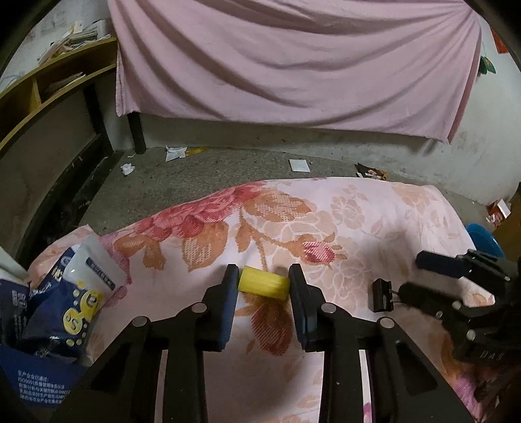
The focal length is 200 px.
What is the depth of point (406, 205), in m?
0.17
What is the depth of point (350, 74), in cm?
62.0
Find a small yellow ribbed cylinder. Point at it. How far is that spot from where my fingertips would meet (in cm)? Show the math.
Where the fingertips would meet: at (261, 271), depth ≈ 13.1 cm
Small yellow ribbed cylinder: at (263, 287), depth ≈ 10.6 cm
Forward = object depth − fingertip depth = 10.6 − 13.1 = -2.5 cm
Right of the fingertips ≈ 0.1 cm
Down from the fingertips ≈ 0.3 cm
Total distance = √(forward² + right² + down²) = √((-2.5)² + 0.1² + 0.3²) = 2.5 cm
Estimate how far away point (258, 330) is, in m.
0.10
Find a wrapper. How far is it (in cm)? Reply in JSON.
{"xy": [371, 171], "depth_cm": 105.3}
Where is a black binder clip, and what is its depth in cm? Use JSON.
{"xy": [380, 294], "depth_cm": 11.5}
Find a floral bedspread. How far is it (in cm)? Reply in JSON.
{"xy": [358, 221], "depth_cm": 15.4}
